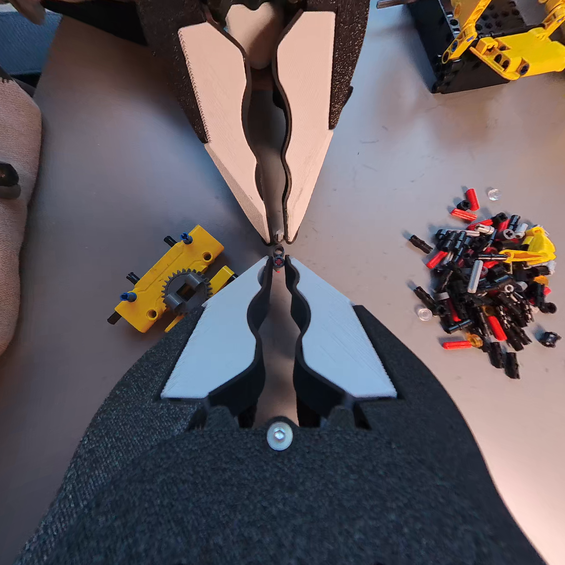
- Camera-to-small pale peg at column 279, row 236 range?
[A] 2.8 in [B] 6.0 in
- B
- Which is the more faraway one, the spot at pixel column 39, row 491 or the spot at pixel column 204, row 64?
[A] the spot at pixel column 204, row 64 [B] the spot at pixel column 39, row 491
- B
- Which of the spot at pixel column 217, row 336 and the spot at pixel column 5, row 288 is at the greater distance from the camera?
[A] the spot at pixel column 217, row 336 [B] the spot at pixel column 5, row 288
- B
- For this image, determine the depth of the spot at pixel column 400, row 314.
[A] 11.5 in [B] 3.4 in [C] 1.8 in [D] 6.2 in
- D
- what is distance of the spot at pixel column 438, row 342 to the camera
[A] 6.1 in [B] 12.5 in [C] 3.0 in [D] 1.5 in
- A
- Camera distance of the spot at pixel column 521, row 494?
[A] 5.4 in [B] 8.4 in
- A
